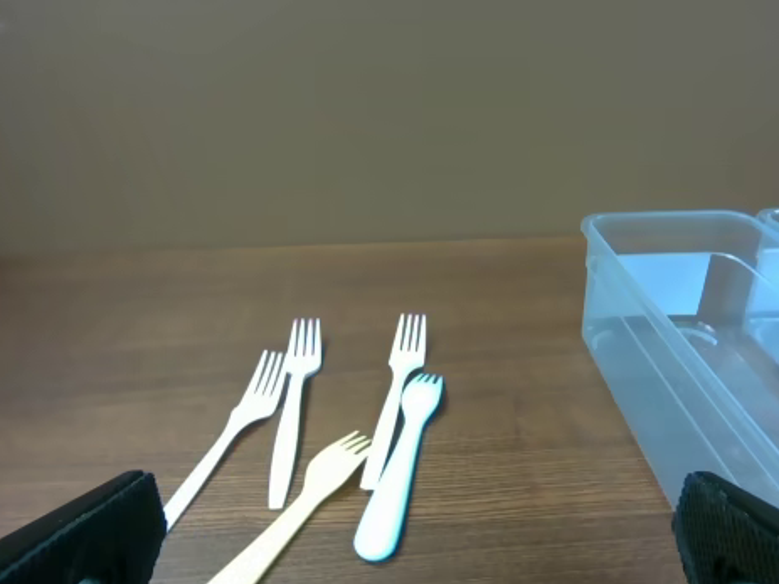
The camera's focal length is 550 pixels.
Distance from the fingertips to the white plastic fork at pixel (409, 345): 345 mm.
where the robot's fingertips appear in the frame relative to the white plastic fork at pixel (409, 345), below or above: Below.
